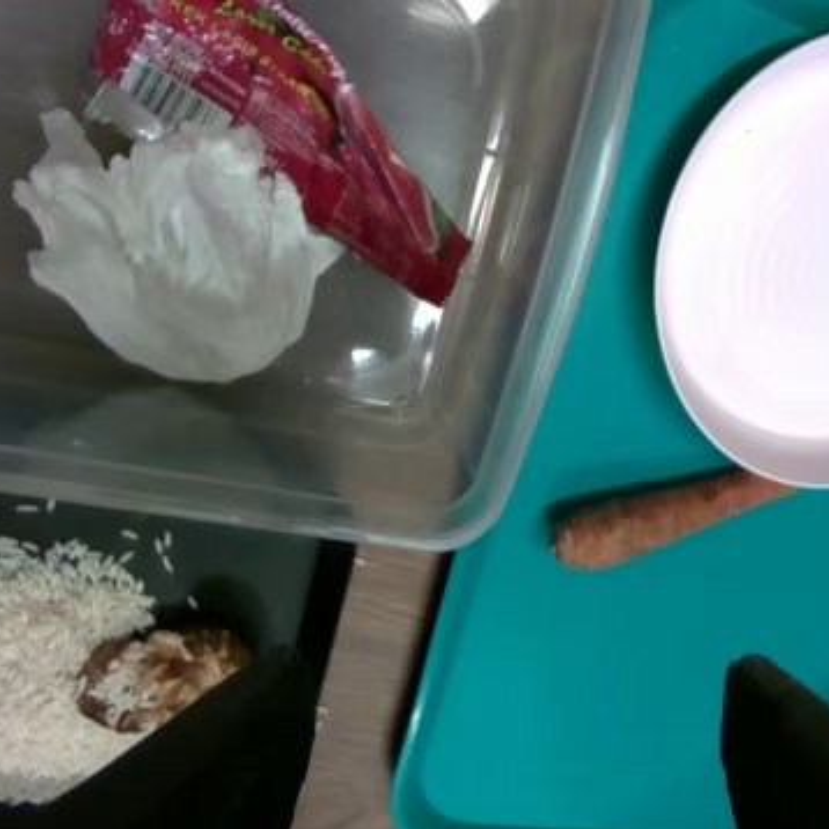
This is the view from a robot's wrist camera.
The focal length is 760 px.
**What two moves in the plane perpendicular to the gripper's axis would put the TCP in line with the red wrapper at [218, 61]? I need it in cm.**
Left: 9.6 centimeters, up: 7.0 centimeters.

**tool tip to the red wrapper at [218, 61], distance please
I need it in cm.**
22.7 centimeters.

